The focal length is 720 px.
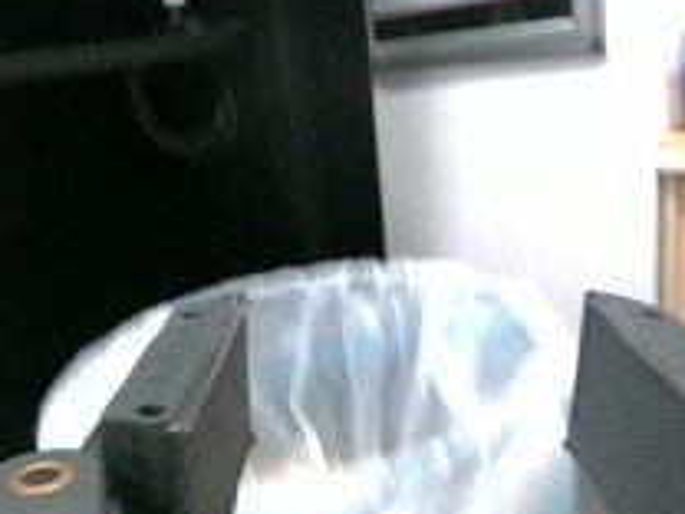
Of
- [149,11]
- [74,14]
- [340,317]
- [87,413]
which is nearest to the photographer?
[87,413]

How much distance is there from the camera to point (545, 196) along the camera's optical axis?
160.4 centimetres

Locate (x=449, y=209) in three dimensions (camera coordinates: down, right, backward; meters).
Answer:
(-0.117, 0.267, -1.791)

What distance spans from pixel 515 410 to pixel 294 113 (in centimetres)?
134.0

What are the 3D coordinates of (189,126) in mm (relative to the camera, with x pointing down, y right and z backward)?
(-286, -337, -1609)

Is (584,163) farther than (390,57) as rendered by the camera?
No

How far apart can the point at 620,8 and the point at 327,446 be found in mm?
1238

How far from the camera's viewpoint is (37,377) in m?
1.42

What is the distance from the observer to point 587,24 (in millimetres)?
1405

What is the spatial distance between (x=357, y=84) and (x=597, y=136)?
1.717 feet

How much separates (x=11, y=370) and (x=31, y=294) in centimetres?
15.1

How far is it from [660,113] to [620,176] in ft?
0.48

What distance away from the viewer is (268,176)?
164.9 centimetres

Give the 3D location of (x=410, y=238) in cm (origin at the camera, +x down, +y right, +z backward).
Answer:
(-4.6, 18.0, -190.2)

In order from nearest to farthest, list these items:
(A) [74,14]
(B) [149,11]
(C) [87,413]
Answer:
(C) [87,413] → (A) [74,14] → (B) [149,11]

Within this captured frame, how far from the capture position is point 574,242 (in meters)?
1.59

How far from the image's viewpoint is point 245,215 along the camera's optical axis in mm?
1721

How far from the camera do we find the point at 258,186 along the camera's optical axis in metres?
1.68

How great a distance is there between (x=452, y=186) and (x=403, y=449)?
1400mm

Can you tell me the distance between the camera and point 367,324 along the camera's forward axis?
438 millimetres

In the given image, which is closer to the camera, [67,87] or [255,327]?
[255,327]

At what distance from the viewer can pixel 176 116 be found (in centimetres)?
158.2

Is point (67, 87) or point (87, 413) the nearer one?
point (87, 413)
